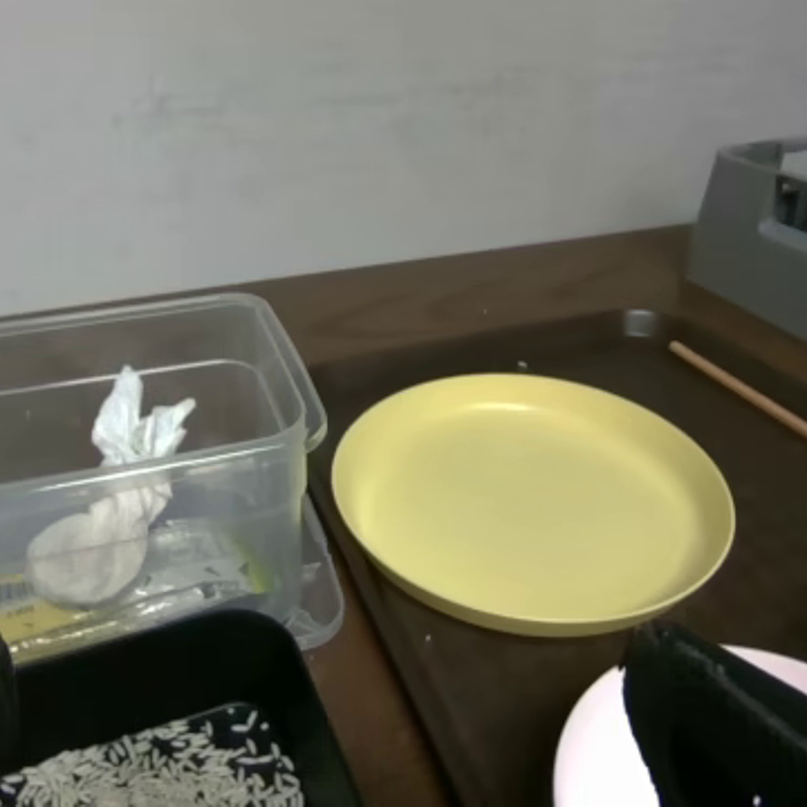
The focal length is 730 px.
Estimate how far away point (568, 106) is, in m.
0.607
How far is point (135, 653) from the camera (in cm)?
24.8
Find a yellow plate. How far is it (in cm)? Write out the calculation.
Location: (536, 505)
Opposite edges: (332, 472), (732, 539)
Apparent span = √((732 - 332)² + (539 - 472)²) = 406 px
True span ≈ 18.1 cm
Distance from the camera = focal length · true span / apparent span = 730 · 18.1 / 406 = 32.5 cm
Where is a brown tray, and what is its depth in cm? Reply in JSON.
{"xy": [805, 595], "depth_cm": 30.7}
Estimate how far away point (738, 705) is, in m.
0.069
